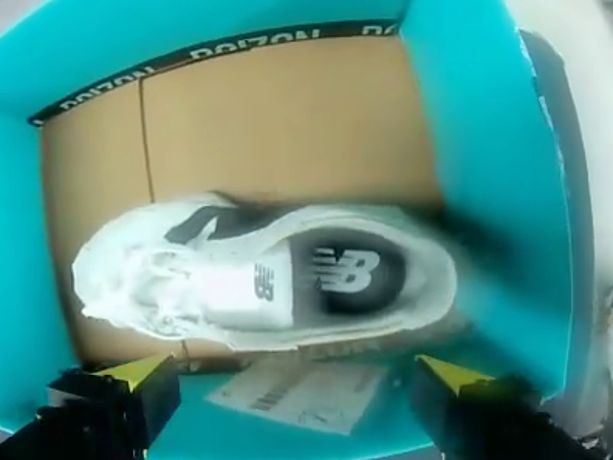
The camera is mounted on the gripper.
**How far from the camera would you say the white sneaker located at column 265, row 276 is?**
18.6cm

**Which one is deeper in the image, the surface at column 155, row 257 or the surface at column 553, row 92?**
the surface at column 553, row 92

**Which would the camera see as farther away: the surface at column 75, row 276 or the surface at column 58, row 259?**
the surface at column 58, row 259

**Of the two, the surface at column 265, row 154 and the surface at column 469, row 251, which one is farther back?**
the surface at column 265, row 154

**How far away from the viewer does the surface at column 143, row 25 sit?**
18.6cm

